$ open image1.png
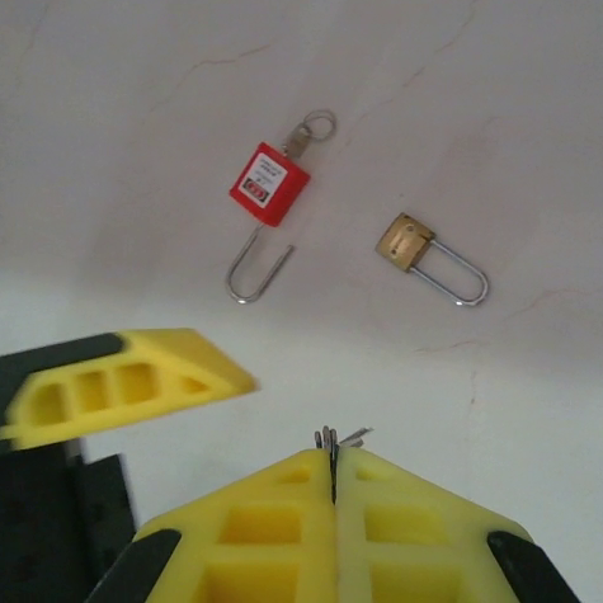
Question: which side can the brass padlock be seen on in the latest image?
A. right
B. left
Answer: A

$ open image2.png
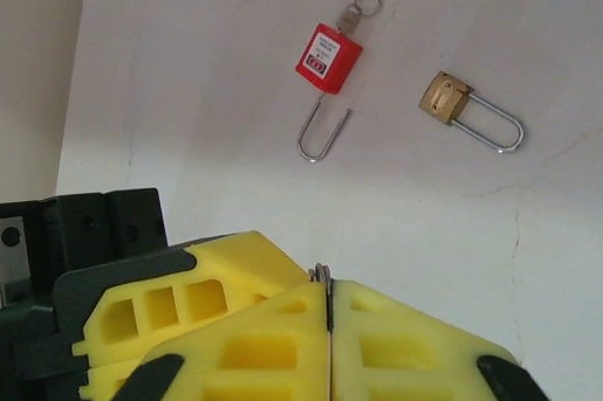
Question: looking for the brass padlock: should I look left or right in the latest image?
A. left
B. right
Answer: B

